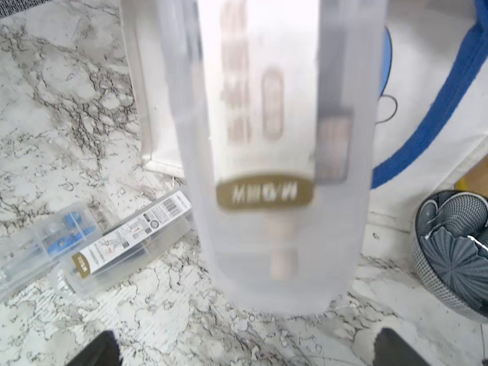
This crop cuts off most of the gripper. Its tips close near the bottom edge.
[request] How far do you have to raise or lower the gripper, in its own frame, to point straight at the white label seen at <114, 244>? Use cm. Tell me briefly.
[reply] Move 7.3 centimeters down.
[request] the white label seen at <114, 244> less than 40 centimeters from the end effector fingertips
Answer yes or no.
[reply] yes
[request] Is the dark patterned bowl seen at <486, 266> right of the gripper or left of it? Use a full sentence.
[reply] Aligning the TCP with the dark patterned bowl seen at <486, 266> requires a shift to the right.
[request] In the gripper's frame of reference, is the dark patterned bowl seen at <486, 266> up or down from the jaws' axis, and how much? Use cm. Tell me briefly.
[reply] Go 10.1 centimeters down.
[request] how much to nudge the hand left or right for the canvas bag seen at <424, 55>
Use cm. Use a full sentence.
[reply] I need to move sideways to line up with the canvas bag seen at <424, 55>, and the move is 11.6 centimeters to the right.
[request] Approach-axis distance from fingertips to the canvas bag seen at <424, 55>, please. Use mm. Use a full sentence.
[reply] The forward distance from the fingertips along the gripper's pointing direction to the canvas bag seen at <424, 55> is 145 millimeters.
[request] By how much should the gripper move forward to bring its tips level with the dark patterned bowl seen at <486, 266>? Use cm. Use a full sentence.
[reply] The axial distance from the jaws to the dark patterned bowl seen at <486, 266> is 15.6 centimeters.
